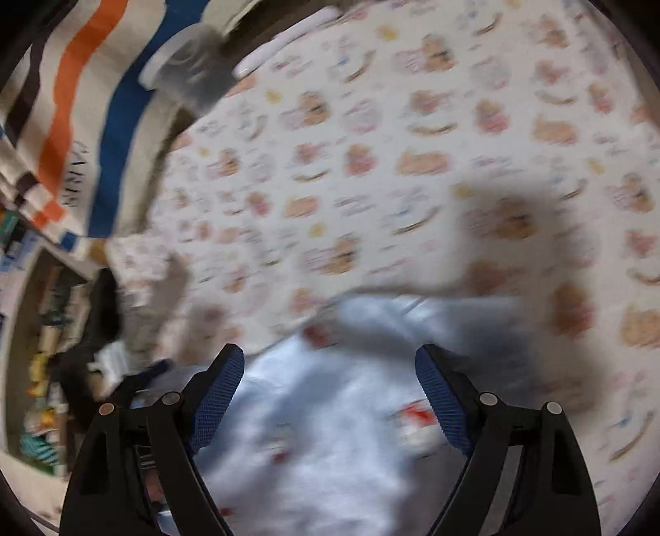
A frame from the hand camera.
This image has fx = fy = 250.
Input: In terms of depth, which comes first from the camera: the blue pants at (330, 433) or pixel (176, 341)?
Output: the blue pants at (330, 433)
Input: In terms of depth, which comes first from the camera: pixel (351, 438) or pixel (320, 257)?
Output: pixel (351, 438)
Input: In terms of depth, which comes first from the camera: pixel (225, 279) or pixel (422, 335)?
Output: pixel (422, 335)
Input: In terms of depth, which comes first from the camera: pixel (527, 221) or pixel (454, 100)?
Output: pixel (527, 221)
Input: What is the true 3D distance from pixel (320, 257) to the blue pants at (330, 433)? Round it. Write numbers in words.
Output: thirteen centimetres
